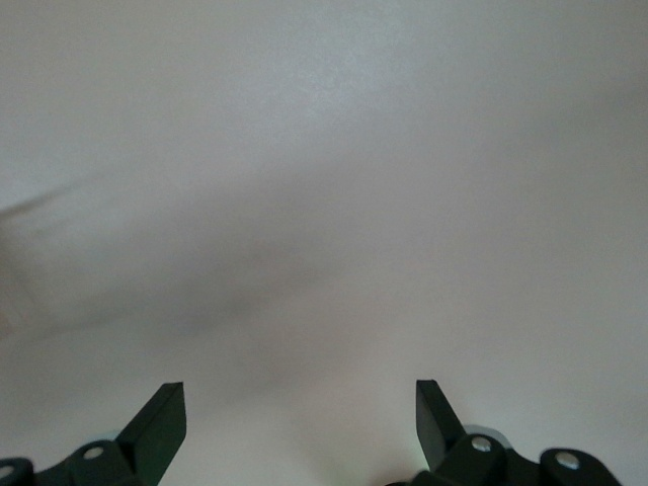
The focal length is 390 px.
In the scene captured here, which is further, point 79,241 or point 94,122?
point 79,241

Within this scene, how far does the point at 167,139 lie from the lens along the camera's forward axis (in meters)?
0.475

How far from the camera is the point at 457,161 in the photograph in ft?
1.672

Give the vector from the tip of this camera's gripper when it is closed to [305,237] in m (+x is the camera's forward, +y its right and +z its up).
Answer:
(0.358, -0.017, 0.069)

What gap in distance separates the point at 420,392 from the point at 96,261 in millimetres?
503

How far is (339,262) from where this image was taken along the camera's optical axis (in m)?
0.537

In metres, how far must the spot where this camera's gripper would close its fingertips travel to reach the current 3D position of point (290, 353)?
0.421

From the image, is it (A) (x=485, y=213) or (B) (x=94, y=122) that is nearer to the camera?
(B) (x=94, y=122)

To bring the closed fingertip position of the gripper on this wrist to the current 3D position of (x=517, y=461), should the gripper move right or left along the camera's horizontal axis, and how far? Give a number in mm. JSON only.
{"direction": "right", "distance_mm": 62}

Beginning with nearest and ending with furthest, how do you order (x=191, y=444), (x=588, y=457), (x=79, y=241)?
(x=588, y=457)
(x=79, y=241)
(x=191, y=444)

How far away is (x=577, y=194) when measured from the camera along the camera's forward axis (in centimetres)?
53.5

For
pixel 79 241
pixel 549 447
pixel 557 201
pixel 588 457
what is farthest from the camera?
pixel 549 447

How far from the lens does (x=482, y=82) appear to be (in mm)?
484

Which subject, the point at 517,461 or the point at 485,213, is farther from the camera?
the point at 485,213

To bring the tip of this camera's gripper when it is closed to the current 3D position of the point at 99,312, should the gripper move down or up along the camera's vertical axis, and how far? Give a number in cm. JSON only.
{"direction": "down", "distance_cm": 3.3}

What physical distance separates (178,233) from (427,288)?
0.348 metres

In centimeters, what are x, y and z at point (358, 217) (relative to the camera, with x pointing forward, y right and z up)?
(52.0, 4.3, 3.6)

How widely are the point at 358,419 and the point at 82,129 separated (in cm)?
55.8

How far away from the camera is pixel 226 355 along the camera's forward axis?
564 mm

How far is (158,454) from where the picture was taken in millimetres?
125

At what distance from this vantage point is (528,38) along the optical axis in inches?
18.62

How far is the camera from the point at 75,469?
0.097 m

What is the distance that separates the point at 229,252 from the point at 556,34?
491 millimetres

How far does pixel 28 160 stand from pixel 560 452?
0.581 m

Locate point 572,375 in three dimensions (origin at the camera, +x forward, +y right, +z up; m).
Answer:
(0.621, 0.394, -0.209)

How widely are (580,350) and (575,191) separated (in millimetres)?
257

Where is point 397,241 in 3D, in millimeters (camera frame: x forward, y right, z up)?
(534, 96, 4)
